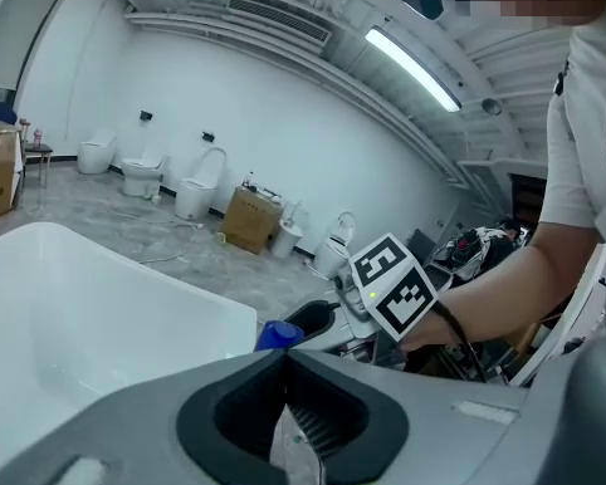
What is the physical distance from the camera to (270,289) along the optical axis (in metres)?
1.816

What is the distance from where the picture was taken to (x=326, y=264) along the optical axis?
296.4 cm

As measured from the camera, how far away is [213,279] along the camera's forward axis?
4.721ft

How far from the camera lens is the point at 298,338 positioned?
0.202m

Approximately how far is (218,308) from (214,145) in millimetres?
2868

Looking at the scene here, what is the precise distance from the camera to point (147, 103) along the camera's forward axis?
6.843 feet

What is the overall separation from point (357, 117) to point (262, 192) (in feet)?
6.353

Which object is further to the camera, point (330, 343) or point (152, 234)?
point (152, 234)

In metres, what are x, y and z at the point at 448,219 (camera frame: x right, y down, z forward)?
(3.082, -0.539, 3.605)

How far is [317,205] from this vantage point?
3095 millimetres

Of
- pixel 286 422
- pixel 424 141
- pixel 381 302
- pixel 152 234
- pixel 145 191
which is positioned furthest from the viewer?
pixel 424 141

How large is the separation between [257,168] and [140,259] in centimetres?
212.3

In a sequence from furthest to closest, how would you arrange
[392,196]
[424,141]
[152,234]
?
[392,196], [424,141], [152,234]

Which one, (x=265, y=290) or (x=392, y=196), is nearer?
(x=265, y=290)

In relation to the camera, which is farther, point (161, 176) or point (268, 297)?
point (161, 176)

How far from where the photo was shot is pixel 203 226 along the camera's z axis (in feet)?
7.219

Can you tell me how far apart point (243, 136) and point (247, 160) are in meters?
0.364

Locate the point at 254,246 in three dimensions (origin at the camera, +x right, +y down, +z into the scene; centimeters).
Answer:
(-59.5, 5.0, 229.2)

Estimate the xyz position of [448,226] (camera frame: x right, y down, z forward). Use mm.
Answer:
(3106, -384, 3636)

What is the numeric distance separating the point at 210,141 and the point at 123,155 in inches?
61.52

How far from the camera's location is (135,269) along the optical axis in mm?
384

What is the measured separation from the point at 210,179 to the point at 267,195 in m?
0.837

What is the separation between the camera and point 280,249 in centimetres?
266.3
